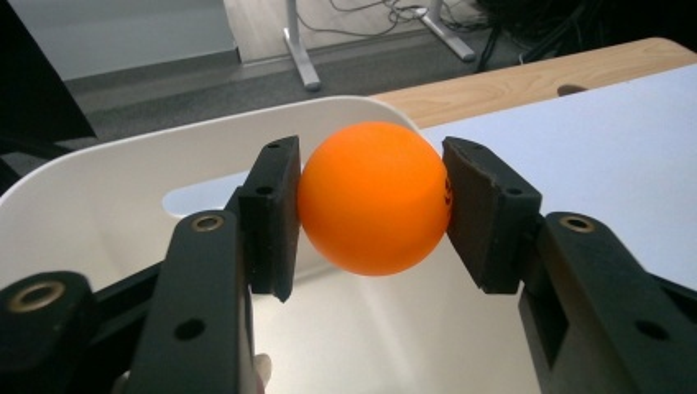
(1) What is the distance between the camera and the point at (x=516, y=251) (m)?
Solution: About 0.08 m
(2) What is the distance between the camera and the point at (x=653, y=235) (m)?
Solution: About 0.31 m
(3) What is the distance between the camera and the point at (x=630, y=35) (m)?
Solution: About 1.30 m
(4) What is the distance between the camera and the point at (x=124, y=109) (m)?
Solution: About 1.47 m
